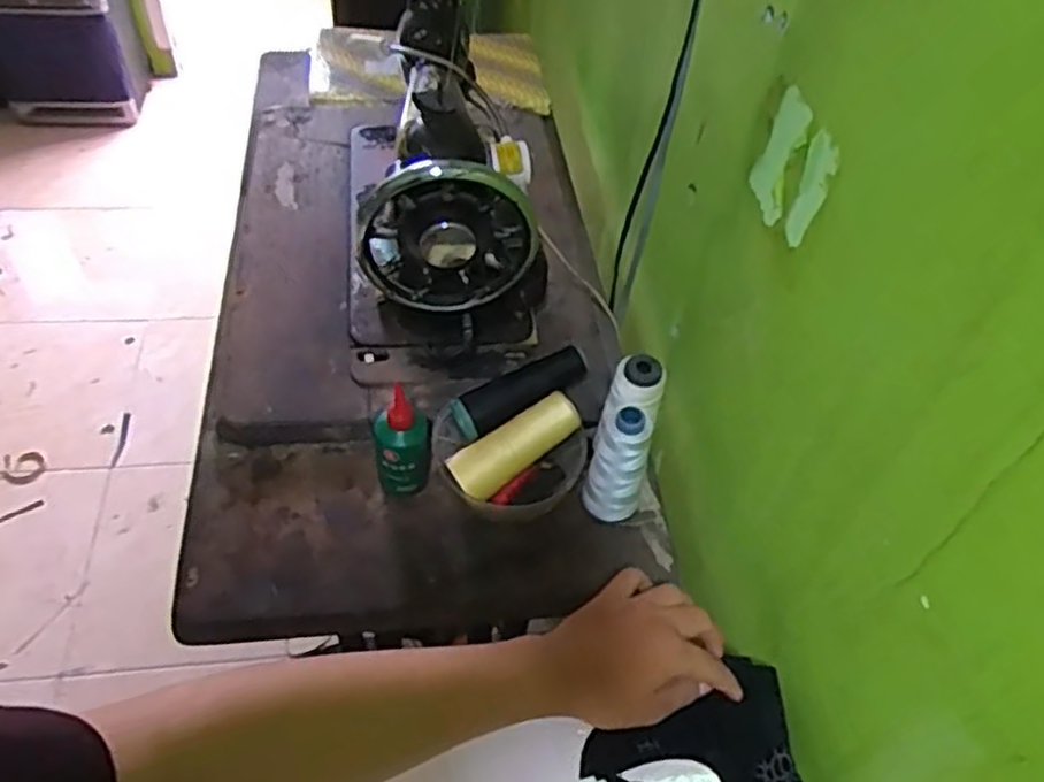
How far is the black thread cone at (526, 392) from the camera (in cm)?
66.3
